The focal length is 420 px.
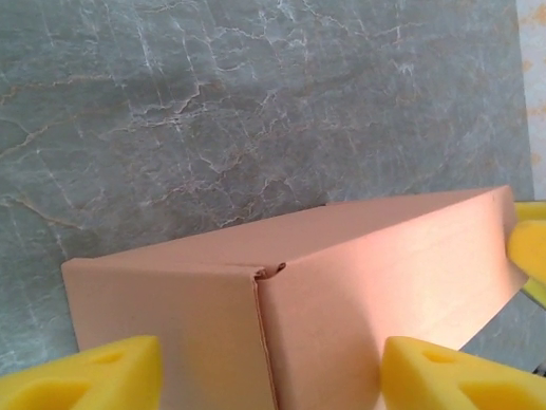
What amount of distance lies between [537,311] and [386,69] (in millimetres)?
439

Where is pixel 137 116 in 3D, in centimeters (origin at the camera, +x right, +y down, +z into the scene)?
(-5.5, -3.6, 16.8)

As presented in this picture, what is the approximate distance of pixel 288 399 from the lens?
76mm

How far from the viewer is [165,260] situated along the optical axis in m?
0.11

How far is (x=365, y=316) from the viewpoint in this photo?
94 millimetres

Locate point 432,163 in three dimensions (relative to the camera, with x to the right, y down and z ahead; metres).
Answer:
(0.137, -0.036, 0.359)

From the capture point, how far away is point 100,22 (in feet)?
0.52

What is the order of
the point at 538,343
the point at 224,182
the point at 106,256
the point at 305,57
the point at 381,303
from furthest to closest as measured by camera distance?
the point at 538,343, the point at 305,57, the point at 224,182, the point at 106,256, the point at 381,303

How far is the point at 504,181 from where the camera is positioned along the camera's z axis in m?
0.49

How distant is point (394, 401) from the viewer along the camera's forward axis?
0.08 metres

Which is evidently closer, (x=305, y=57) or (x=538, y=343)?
(x=305, y=57)

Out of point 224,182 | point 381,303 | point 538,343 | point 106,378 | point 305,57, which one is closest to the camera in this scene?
point 106,378

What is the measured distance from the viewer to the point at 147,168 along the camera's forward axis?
0.17 meters

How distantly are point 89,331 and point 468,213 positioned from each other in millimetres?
131

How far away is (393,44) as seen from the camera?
32.5 centimetres

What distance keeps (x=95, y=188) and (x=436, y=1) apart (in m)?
0.37

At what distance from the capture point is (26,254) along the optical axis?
0.448 ft

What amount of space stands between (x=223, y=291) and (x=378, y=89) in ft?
0.85

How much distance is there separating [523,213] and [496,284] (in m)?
0.07

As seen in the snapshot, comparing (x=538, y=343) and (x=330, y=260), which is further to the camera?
(x=538, y=343)

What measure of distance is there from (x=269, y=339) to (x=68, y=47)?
0.13m

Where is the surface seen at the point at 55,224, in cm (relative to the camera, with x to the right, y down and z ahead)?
(-7.6, 0.7, 14.3)

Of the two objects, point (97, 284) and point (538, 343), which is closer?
point (97, 284)
